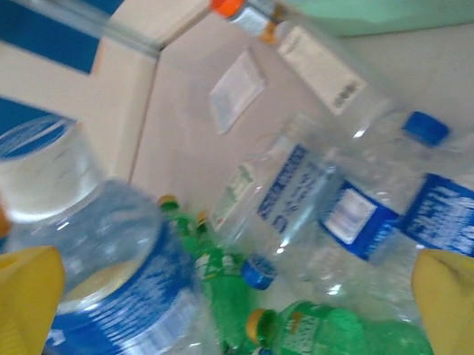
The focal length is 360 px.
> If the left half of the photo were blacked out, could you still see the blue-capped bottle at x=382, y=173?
Yes
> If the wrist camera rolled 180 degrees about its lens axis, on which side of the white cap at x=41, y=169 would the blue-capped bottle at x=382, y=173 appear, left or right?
Left
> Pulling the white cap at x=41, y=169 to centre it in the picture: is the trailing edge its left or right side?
Left
